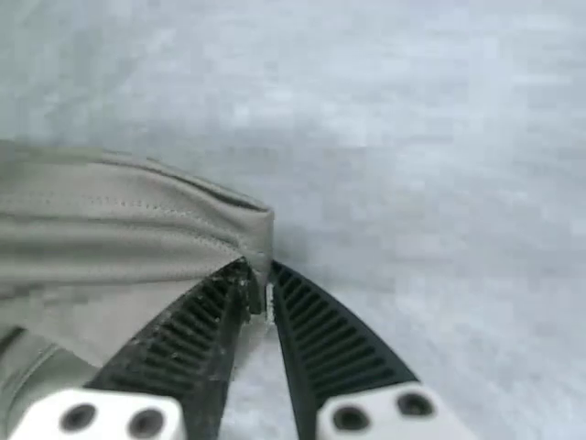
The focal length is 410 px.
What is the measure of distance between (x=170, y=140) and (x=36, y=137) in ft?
0.16

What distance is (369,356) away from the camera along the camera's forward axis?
0.298 feet

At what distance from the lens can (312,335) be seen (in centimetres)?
9.9

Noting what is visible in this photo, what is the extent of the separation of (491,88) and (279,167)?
79mm

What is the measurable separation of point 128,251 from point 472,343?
0.504ft

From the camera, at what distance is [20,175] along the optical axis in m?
0.15

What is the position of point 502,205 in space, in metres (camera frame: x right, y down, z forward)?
(0.084, -0.003, 0.163)

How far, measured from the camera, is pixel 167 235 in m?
0.15

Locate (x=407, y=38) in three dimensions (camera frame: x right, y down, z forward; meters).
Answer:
(0.040, -0.059, 0.139)

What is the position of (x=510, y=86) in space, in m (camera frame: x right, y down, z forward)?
(0.077, -0.044, 0.145)

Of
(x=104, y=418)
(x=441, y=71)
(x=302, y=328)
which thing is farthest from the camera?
(x=441, y=71)

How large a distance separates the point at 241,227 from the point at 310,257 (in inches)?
1.49

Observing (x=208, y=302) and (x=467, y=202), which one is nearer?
(x=208, y=302)

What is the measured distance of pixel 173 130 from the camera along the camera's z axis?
0.502ft

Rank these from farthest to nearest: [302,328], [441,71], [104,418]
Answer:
[441,71] → [302,328] → [104,418]

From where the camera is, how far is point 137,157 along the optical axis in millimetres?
153

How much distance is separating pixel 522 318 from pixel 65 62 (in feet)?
0.69

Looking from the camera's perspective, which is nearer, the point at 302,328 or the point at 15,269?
the point at 302,328

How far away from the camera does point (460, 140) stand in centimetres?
15.3

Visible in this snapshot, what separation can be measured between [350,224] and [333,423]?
4.01 inches

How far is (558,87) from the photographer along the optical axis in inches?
5.72

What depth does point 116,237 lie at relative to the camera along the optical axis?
0.493 feet
